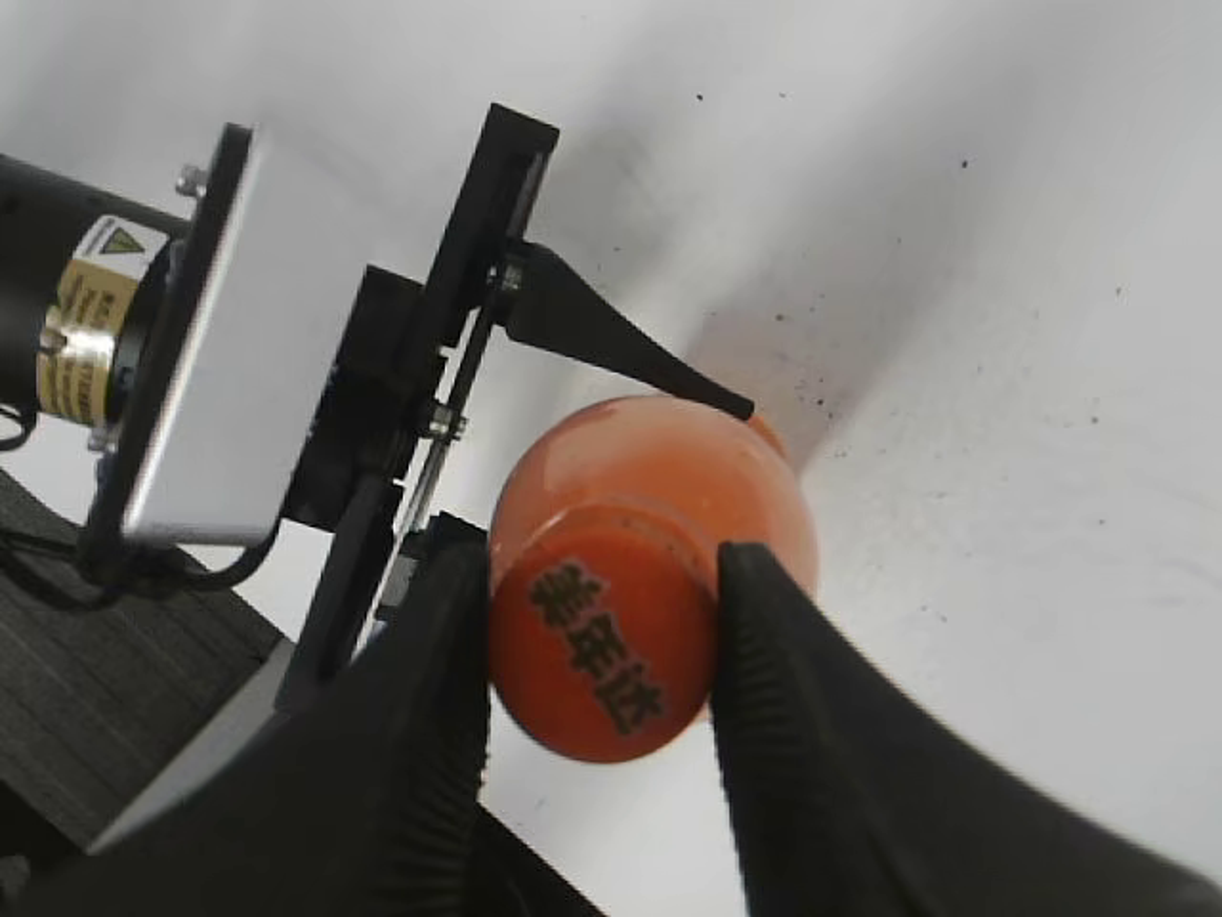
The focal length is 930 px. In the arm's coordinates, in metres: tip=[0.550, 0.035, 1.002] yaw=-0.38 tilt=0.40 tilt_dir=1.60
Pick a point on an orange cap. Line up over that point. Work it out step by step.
Orange cap: pixel (608, 648)
Going straight down, the gripper lands at: (606, 620)
Error right in the picture: about 0.001 m
Error up in the picture: about -0.001 m
Picture right, in the arm's axes = (cos(yaw), sin(yaw)) = (cos(-0.38), sin(-0.38)) = (0.929, -0.371)
Picture up, in the arm's axes = (-sin(yaw), cos(yaw)) = (0.371, 0.929)
Move = error right * picture right + error up * picture up = 0.001 * (0.929, -0.371) + (-0.001) * (0.371, 0.929) = (0.001, -0.001) m
Target = tip + move = (0.550, 0.035) + (0.001, -0.001) = (0.551, 0.034) m
Length of the move = sqrt(0.001^2 + (-0.001)^2) = 0.001 m
Lined up before moving (within 0.02 m)? 0.001 < 0.02, so yes
